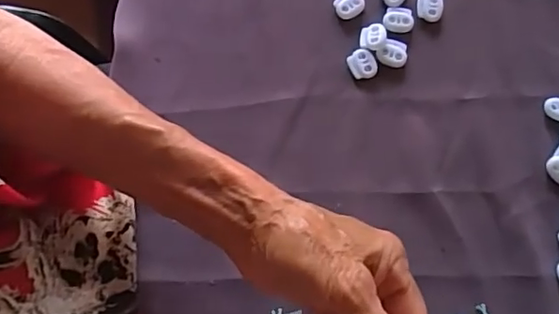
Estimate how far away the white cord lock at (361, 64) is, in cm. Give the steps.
Opposite edges: (346, 63), (377, 63)
Actual size ≈ 2.3 cm
Size in the image = 377 − 346 = 31 px
Focal length ≈ 540 px
Distance from the camera = focal length × actual size ÷ size in the image = 540 × 2.3 ÷ 31 = 40.1 cm
